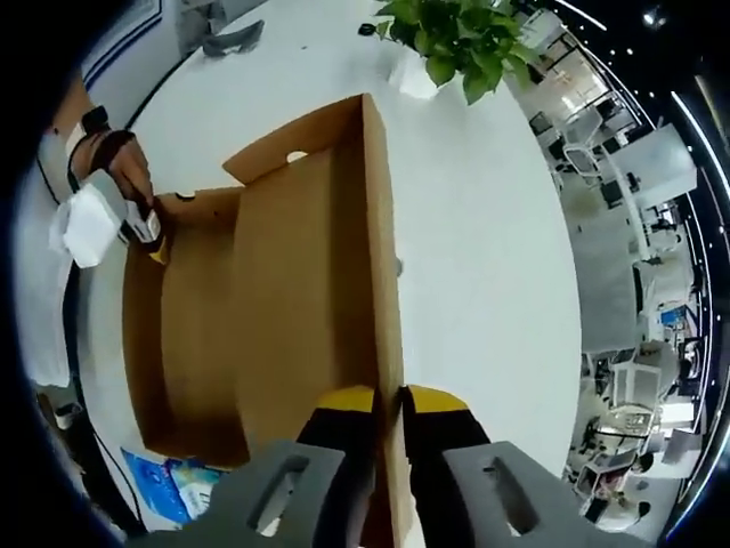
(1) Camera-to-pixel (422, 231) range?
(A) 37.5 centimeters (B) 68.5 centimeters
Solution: (A)
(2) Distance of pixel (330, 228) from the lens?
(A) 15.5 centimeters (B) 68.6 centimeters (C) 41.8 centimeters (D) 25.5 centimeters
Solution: (A)
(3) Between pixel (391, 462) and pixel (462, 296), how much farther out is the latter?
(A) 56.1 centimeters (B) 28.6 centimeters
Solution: (B)
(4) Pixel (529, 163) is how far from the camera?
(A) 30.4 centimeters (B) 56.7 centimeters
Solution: (B)
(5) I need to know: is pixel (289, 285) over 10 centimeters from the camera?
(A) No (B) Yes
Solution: (B)
